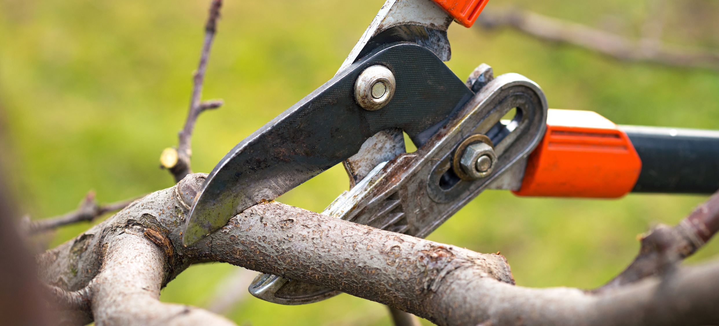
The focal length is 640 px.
Q1. the point at (7,270) vs the metal pivot plate at (433,174), which is further away
Answer in JSON.
A1. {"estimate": "metal pivot plate at (433,174)"}

Q2. I'd like the distance from the camera to the orange plastic cap at (581,158). In cm, please. Answer in JSON.
A2. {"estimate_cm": 23.1}

Q3. Checking: how far is the point at (215,211) from my camera right now (cm)? Answer in JSON.
A3. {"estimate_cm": 18.3}

Q4. Depth reading at the point at (270,166) (cm)? Answer in JSON.
A4. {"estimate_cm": 18.8}

Q5. Estimate depth: the point at (417,14). In cm, please. Answer in JSON.
A5. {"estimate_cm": 20.7}

